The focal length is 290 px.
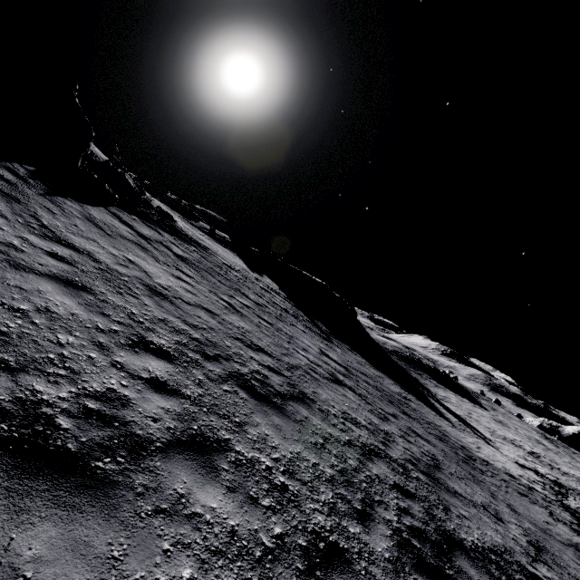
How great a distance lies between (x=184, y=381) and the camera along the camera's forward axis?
512 centimetres

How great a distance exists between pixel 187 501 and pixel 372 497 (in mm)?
3960

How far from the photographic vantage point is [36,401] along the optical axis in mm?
3121

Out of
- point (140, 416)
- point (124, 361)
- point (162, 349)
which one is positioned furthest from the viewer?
point (162, 349)

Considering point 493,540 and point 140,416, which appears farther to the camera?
point 493,540

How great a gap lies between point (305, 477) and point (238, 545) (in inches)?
77.7

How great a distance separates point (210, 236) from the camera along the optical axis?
122ft

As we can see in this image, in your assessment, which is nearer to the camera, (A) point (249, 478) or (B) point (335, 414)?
(A) point (249, 478)

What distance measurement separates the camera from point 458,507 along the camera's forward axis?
302 inches

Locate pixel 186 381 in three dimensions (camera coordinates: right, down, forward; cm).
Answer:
(-185, 163, 518)

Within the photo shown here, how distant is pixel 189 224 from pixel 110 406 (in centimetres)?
3372

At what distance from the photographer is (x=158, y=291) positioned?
8242mm

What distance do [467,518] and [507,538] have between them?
1771 millimetres

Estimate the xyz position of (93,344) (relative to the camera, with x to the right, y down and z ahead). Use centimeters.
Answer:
(-306, 85, 452)

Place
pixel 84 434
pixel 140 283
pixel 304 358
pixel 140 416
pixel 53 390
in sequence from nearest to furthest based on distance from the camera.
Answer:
pixel 84 434, pixel 53 390, pixel 140 416, pixel 140 283, pixel 304 358

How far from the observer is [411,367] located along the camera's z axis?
5141cm

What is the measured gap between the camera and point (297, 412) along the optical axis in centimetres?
683

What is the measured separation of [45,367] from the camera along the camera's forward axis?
3.59 meters

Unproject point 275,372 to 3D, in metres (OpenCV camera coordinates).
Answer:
(-0.43, 2.34, 8.27)

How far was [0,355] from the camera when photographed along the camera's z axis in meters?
3.35

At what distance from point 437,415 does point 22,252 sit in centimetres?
2310

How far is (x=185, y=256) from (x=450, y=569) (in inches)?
563

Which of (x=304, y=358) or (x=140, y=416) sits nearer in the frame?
(x=140, y=416)
